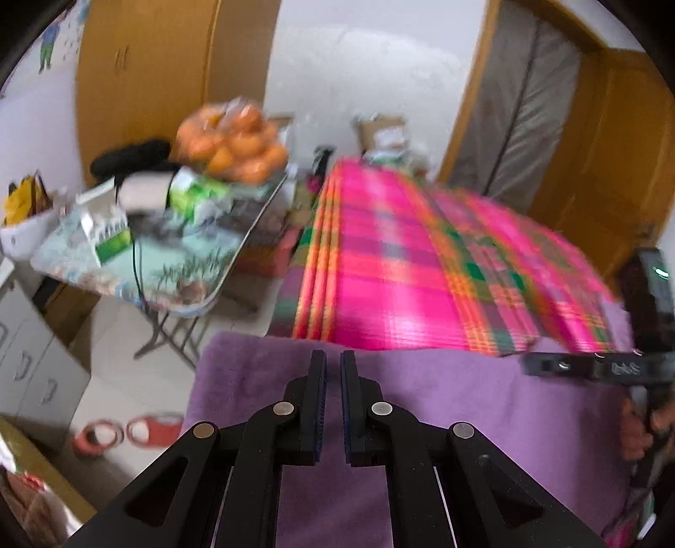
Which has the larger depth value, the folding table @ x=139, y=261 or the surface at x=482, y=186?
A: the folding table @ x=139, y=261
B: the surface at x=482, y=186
B
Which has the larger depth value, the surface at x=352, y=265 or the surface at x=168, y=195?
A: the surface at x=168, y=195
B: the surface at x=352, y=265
A
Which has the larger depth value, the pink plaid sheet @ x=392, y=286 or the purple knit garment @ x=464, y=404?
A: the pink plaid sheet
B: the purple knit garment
A
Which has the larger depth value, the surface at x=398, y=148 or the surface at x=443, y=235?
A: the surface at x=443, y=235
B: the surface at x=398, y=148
B
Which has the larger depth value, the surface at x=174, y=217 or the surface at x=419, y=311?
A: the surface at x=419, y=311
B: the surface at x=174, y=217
B
